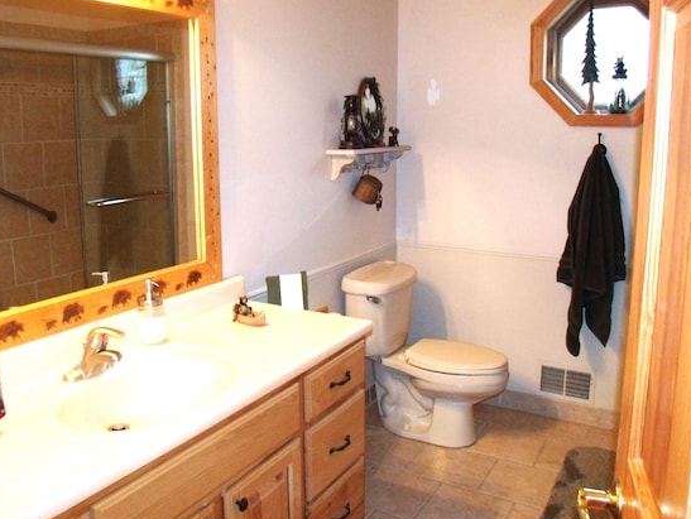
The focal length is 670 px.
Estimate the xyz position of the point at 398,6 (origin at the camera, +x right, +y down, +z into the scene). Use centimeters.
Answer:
(27, -130, 343)

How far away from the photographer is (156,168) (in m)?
2.10

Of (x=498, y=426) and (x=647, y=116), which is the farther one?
(x=498, y=426)

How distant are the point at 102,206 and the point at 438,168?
2.00 meters

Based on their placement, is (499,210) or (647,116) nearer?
(647,116)

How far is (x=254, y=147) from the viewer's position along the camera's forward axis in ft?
8.11

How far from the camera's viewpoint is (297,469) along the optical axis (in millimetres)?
1913

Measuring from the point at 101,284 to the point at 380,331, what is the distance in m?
1.46

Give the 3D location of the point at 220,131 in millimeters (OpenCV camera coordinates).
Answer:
(-431, -440, 2296)

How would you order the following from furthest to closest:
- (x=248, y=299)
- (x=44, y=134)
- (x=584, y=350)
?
(x=584, y=350) > (x=248, y=299) > (x=44, y=134)

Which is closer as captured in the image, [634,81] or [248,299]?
[248,299]

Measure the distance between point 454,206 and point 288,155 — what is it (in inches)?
45.2

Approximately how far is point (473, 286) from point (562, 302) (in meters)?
0.45

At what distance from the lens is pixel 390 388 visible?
328cm

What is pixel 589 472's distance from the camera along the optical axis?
115 inches

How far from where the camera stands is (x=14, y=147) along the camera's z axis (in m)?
1.66

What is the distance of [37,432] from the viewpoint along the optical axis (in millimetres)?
1412

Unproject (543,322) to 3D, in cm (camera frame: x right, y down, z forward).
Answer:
(99, 31, 338)

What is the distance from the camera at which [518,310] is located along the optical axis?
3434mm

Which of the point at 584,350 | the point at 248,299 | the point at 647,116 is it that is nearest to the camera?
the point at 647,116

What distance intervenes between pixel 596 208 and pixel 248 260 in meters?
1.61

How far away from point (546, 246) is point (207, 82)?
191 cm

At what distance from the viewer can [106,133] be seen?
1904mm
